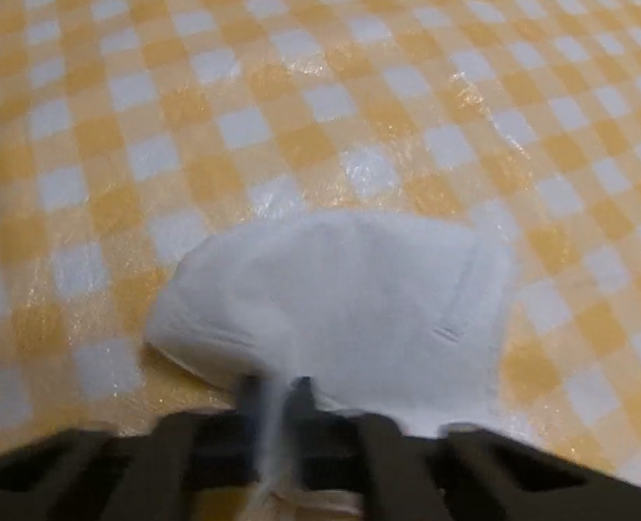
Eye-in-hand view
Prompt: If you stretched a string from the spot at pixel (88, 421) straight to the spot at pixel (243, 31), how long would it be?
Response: about 7.6 in

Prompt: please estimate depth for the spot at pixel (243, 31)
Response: about 9.5 in

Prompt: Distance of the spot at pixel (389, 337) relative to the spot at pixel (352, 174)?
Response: about 3.5 in

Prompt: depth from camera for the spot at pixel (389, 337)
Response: about 5.5 in

